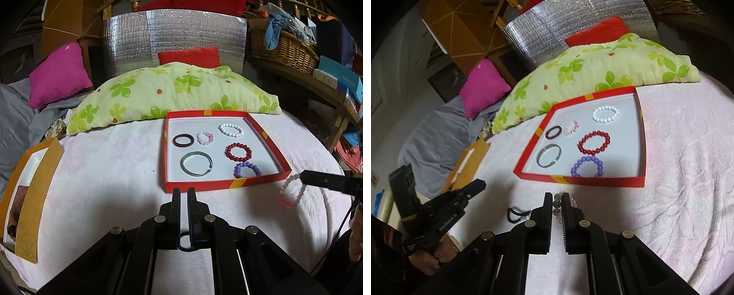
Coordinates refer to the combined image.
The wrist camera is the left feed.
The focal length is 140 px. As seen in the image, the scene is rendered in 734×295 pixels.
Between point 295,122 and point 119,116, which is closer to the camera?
point 119,116

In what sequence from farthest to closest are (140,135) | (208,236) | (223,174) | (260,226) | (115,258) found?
(140,135) > (223,174) > (260,226) > (208,236) > (115,258)

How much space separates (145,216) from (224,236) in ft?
0.566

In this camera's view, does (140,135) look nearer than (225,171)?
No

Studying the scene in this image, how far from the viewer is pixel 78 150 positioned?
13.07 inches

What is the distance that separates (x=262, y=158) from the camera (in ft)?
0.965

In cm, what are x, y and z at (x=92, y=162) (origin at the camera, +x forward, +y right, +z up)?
(29.4, -22.0, -1.6)

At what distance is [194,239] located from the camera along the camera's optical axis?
6.8 cm

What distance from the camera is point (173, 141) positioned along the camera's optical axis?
0.336m

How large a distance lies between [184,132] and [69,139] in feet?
1.350

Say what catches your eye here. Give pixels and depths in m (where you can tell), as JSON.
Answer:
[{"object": "wicker basket", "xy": [286, 50]}, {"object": "magenta cushion", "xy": [59, 75]}, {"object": "red tray", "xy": [227, 182], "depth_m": 0.223}, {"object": "pale beaded bracelet", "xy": [291, 191]}, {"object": "dark red ring", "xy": [183, 140]}, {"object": "silver bangle", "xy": [196, 163]}]

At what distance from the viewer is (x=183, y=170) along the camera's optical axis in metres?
0.272

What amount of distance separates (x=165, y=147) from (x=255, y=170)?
19.7 cm

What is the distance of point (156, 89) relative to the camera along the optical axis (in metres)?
0.416

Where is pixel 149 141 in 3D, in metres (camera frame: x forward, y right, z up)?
(0.349, -0.081, 0.035)

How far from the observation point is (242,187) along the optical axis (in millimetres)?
241

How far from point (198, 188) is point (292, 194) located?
8.09 inches

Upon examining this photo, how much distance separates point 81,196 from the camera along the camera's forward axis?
0.728 feet
